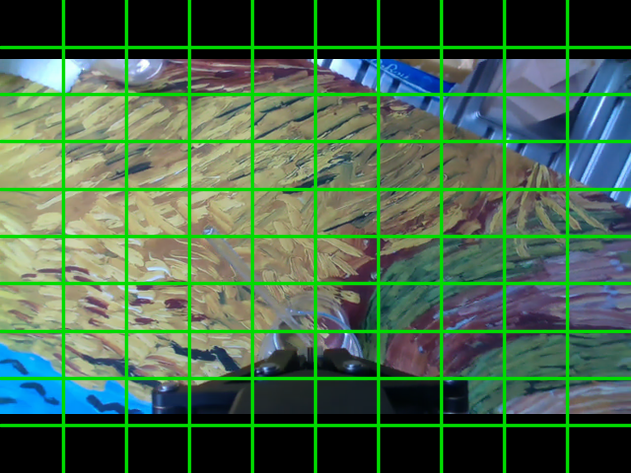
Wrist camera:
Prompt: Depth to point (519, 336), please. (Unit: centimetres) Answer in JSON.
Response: {"answer_cm": 51.6}

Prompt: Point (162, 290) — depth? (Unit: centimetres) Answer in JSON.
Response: {"answer_cm": 50.7}

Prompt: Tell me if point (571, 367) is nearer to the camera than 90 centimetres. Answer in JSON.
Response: {"answer": true}

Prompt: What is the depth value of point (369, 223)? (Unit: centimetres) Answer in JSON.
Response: {"answer_cm": 50.6}

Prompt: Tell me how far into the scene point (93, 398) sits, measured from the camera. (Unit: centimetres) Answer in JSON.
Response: {"answer_cm": 51.2}

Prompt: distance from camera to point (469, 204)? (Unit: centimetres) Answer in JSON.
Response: {"answer_cm": 50.6}

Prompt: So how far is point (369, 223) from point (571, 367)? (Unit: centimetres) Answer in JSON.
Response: {"answer_cm": 28.9}

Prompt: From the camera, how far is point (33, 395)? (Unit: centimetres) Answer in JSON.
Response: {"answer_cm": 51.1}

